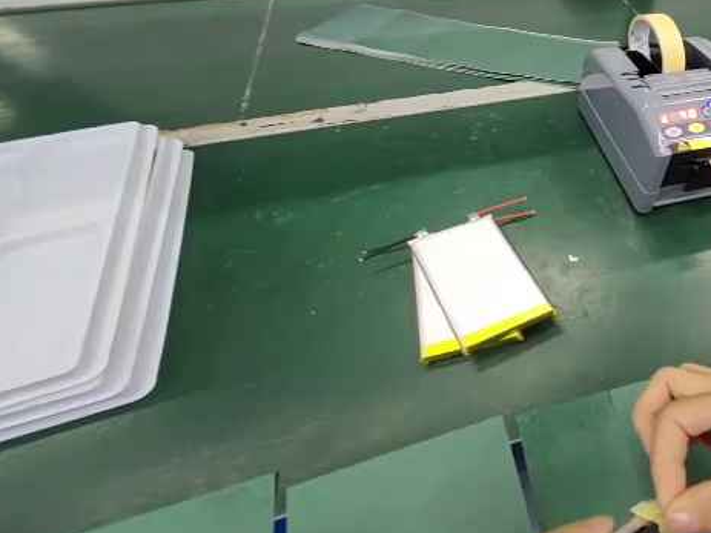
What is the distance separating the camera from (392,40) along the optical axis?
632mm

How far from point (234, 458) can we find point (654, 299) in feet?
0.929

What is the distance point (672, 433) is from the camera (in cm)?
20.3

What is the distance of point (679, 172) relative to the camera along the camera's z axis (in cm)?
29.3

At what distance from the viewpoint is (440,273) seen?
372mm

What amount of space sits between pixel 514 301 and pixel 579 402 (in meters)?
0.095

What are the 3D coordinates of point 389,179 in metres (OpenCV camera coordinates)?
(0.020, -0.103, 0.491)

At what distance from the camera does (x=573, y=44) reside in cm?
50.3

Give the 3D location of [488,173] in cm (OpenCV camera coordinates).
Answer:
(10.4, -10.7, 45.8)

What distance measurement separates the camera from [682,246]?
349 millimetres

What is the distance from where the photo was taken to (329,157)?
529 mm

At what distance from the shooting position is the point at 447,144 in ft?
1.615

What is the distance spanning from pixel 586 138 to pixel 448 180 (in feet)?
0.479

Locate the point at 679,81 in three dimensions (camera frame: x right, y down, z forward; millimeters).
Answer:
(212, -172, 282)

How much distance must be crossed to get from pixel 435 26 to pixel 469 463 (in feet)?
2.071

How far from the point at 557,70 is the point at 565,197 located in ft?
0.779

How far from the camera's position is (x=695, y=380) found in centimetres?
21.7
